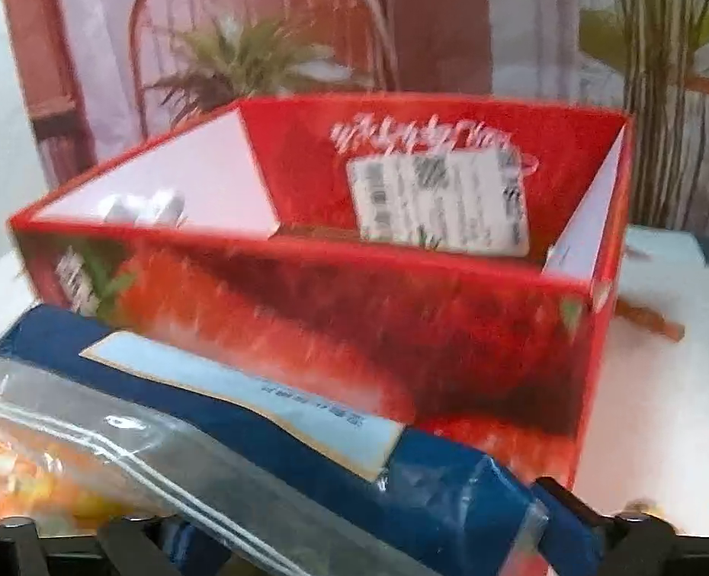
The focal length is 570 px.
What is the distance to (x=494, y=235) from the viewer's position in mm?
409

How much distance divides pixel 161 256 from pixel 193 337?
4.0 cm

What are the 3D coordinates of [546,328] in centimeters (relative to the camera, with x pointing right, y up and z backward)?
(5.7, -1.1, -16.4)

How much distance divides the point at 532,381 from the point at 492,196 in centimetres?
24.3

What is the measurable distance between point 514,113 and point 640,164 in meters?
0.304

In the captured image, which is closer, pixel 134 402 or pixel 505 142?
pixel 134 402

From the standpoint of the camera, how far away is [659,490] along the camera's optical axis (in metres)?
0.232

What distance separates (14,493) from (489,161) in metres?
0.345

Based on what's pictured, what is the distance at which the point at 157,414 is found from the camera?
11.8cm

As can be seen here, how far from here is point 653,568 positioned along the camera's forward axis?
6.8 cm

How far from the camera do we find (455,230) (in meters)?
0.421

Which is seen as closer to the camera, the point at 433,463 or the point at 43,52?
the point at 433,463

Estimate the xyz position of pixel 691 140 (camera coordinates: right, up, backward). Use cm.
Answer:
(36.2, 17.2, -53.0)

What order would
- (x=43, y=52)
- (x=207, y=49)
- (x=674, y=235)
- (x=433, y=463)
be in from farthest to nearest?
(x=43, y=52) > (x=207, y=49) > (x=674, y=235) > (x=433, y=463)

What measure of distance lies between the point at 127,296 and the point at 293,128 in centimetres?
24.3

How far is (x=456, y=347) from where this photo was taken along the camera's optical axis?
0.183m

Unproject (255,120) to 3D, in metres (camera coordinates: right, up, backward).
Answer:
(-0.084, 0.142, -0.463)

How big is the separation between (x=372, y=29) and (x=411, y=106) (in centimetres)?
30.0

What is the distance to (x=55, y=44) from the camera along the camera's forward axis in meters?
0.859

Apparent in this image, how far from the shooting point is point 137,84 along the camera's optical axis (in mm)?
830

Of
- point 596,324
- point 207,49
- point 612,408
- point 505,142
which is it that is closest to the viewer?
point 596,324

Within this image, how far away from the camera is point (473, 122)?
377 mm

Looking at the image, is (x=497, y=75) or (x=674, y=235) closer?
(x=674, y=235)
